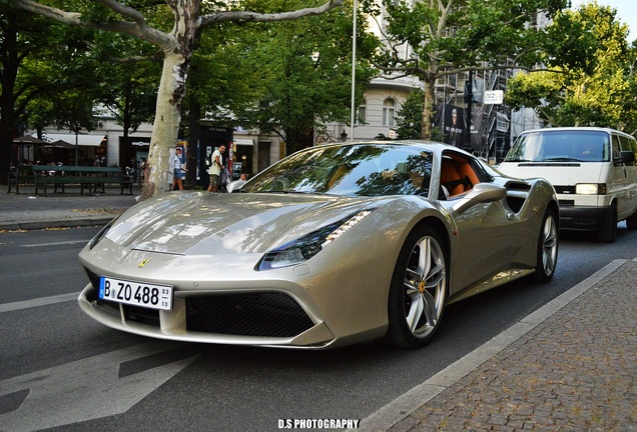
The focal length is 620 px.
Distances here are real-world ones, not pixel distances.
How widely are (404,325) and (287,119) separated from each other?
28.7 meters

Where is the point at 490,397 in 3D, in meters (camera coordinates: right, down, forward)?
(0.77, 0.81, 2.79)

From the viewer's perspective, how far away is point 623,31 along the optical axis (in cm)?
4416

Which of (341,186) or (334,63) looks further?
(334,63)

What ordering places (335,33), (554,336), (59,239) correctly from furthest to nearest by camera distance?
1. (335,33)
2. (59,239)
3. (554,336)

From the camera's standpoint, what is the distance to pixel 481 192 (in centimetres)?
449

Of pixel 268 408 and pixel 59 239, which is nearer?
pixel 268 408

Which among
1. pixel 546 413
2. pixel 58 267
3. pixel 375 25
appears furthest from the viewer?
pixel 375 25

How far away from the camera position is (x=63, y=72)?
22.3m

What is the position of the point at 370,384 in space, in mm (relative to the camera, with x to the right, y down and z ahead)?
(257, 841, 3113)

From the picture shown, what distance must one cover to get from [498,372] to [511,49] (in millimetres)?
22664

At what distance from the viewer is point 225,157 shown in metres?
29.3

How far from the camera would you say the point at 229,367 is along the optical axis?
3.31 metres

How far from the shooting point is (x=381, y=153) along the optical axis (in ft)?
14.7

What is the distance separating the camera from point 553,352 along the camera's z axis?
11.6 ft

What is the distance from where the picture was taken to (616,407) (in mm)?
2713

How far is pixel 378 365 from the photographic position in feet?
11.2

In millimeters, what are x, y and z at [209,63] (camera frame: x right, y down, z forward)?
(-3890, -5467, 22359)

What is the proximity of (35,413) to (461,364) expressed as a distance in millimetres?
2047

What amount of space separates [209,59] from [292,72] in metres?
9.18

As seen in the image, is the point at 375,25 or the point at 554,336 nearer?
the point at 554,336

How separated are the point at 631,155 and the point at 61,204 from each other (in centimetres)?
1282

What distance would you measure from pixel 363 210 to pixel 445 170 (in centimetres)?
155
